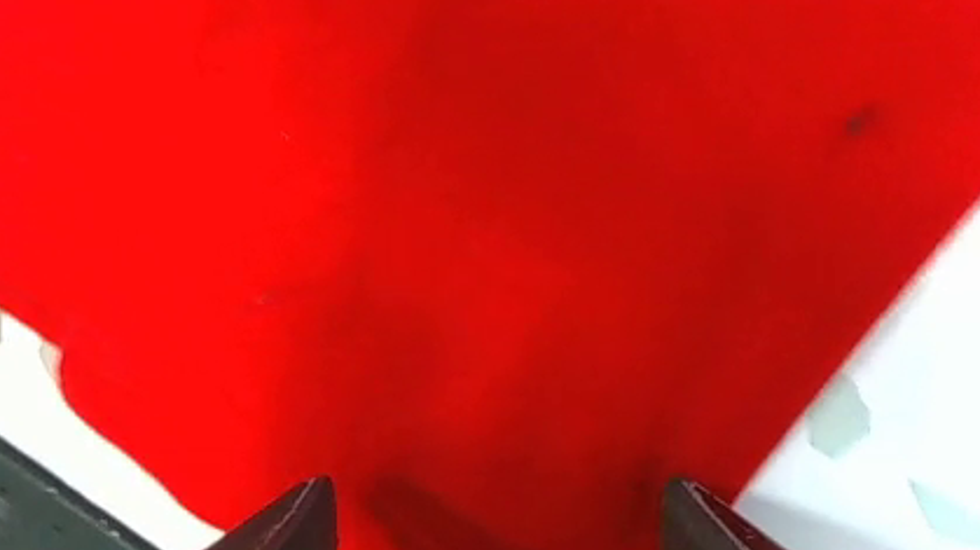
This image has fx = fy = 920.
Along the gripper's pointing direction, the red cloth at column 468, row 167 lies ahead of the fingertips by 4 centimeters.
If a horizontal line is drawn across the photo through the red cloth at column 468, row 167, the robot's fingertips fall below it.
